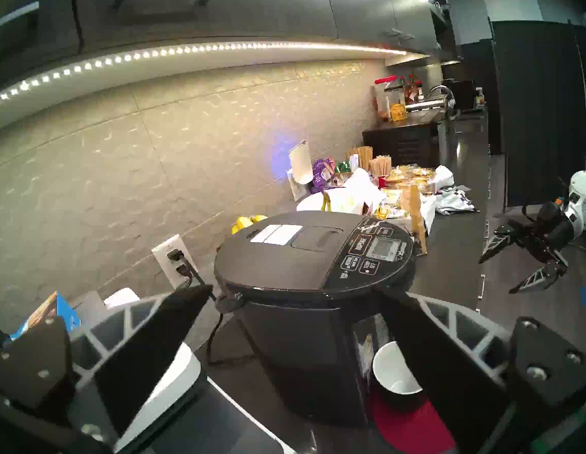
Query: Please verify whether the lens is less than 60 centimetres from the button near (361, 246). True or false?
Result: True
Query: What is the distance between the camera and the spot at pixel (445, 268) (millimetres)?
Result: 666 millimetres
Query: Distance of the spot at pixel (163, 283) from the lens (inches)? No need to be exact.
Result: 23 inches
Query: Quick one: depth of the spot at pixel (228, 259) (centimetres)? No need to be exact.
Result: 35 centimetres
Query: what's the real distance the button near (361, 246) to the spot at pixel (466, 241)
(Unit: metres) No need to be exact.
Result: 0.64 metres
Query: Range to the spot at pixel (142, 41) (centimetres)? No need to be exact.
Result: 21 centimetres
